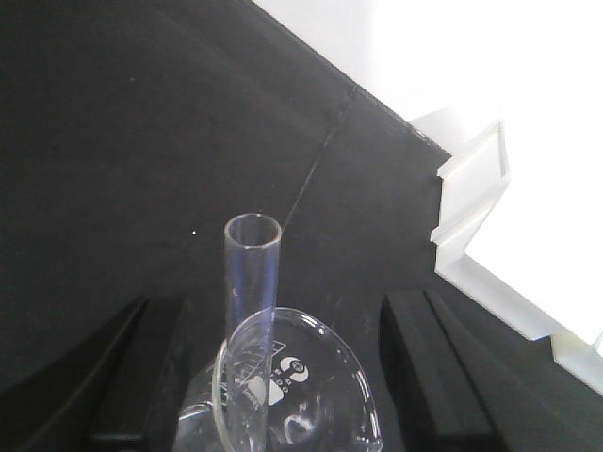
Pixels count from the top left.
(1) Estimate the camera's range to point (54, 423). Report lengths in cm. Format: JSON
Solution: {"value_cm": 6.5}
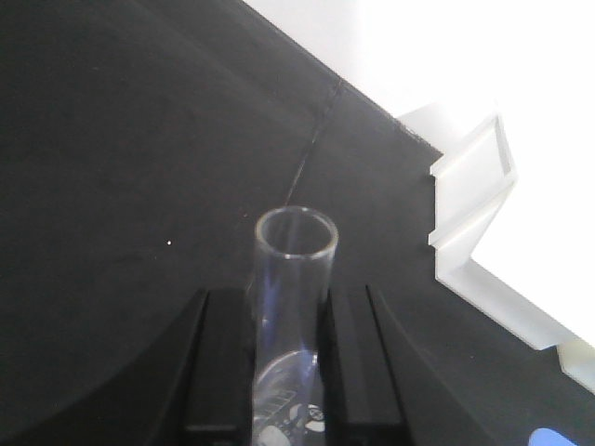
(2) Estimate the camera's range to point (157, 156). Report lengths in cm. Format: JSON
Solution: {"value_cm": 33.8}
